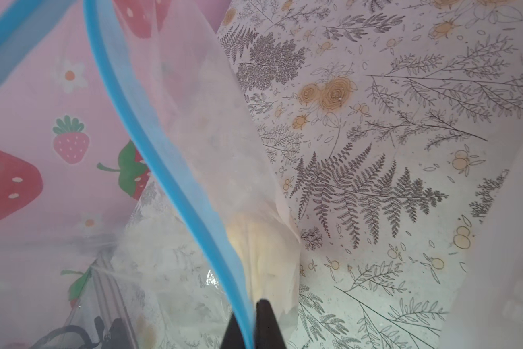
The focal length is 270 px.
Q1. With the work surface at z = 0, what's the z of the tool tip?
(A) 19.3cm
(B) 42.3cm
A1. (A)

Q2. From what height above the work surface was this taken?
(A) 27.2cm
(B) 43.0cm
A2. (A)

